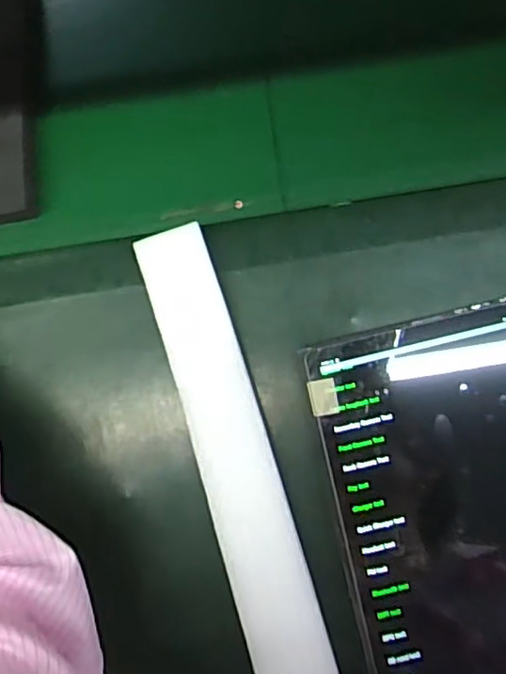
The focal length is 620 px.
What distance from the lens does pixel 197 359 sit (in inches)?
18.74

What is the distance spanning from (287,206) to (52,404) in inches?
9.68

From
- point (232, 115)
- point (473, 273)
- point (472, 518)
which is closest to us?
point (472, 518)

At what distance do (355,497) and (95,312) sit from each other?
0.25 meters

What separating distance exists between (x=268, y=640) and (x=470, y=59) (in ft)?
1.72

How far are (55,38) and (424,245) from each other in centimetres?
41.7

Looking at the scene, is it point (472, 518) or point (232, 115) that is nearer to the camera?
point (472, 518)

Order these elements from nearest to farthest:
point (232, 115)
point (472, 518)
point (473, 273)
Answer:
point (472, 518) < point (473, 273) < point (232, 115)

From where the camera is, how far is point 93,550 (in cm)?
49.8

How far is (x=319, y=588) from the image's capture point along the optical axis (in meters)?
0.46

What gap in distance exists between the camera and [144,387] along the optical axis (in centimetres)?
50.2

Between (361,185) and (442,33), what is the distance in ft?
0.68

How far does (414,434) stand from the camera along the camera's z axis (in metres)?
0.44

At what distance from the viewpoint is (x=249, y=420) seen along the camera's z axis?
464 millimetres

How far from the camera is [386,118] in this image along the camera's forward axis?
55.4cm

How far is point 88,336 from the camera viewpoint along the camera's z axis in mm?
516

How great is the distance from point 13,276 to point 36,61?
21.8 cm

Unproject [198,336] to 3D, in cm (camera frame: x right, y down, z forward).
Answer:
(-3.9, -0.3, 47.7)

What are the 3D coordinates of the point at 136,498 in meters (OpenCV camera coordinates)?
(-0.083, 0.114, 0.492)

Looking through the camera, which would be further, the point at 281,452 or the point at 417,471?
the point at 281,452

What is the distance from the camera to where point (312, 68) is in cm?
56.4

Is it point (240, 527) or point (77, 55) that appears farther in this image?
point (77, 55)

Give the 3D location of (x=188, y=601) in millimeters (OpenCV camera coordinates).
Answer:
(-42, 177, 471)
